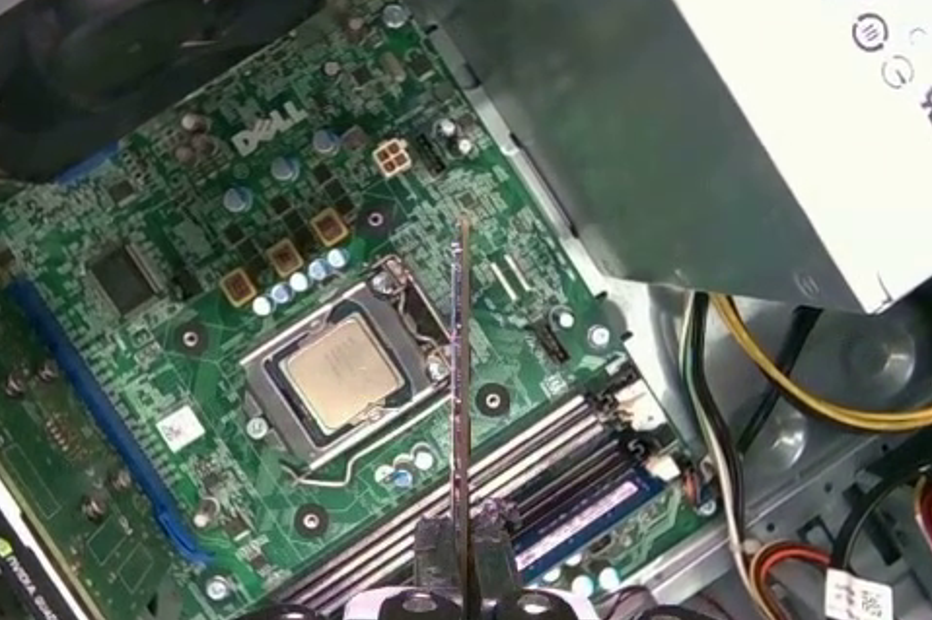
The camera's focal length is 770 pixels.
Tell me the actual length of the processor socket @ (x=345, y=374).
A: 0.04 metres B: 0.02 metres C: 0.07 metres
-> C
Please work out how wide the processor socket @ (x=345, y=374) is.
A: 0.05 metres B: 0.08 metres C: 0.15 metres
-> A
